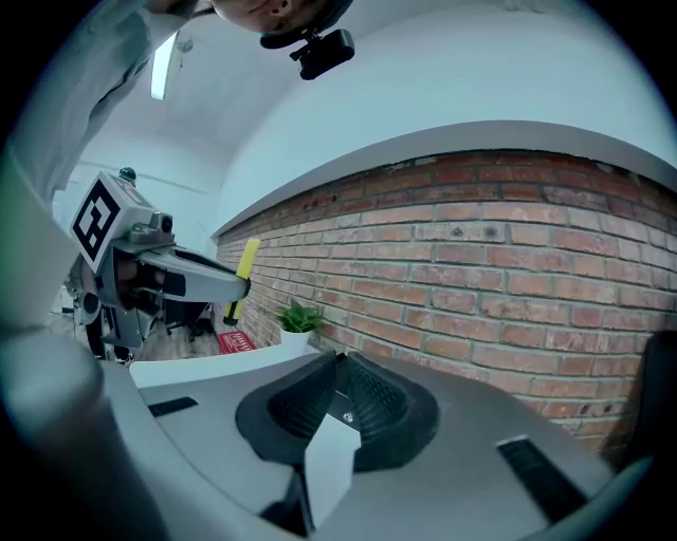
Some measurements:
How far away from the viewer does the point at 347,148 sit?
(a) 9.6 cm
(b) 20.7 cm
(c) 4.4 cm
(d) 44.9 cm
(d) 44.9 cm
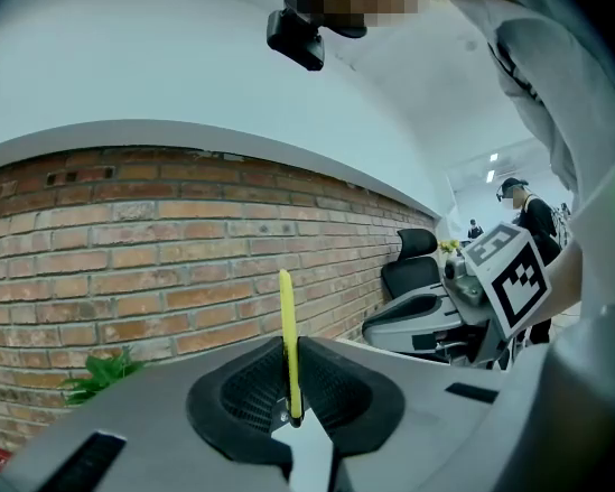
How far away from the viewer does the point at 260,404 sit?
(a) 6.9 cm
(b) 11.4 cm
(a) 6.9 cm
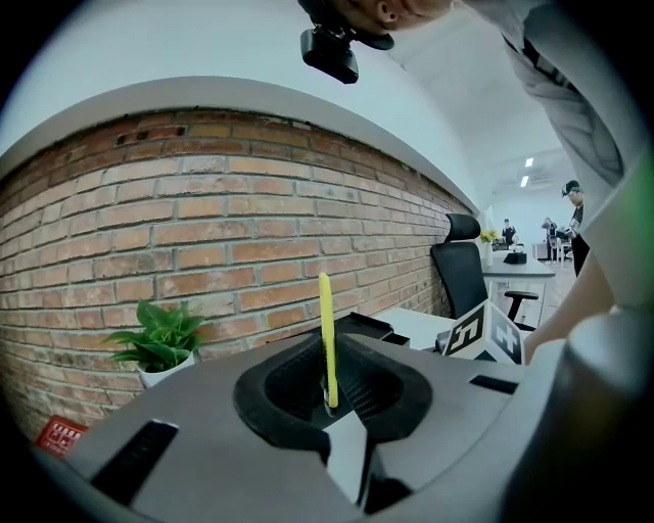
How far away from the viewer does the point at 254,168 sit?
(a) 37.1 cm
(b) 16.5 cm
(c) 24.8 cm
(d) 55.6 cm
(a) 37.1 cm
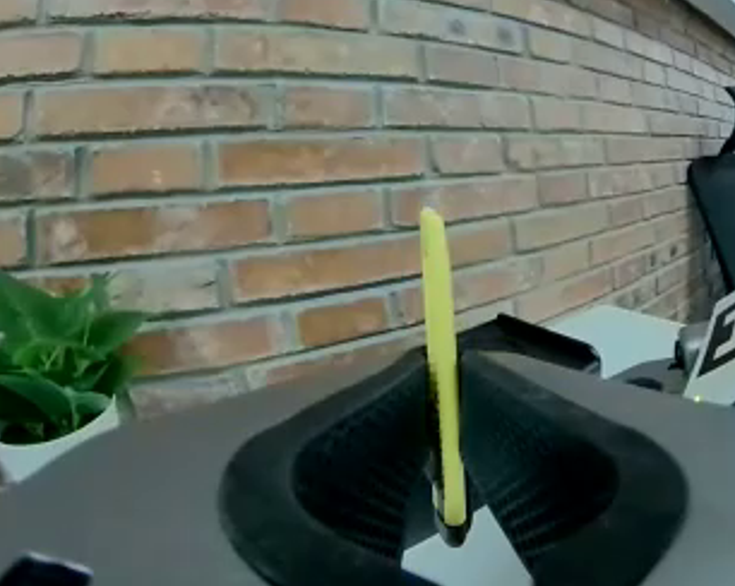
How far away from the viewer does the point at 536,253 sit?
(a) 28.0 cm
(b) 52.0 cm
(b) 52.0 cm
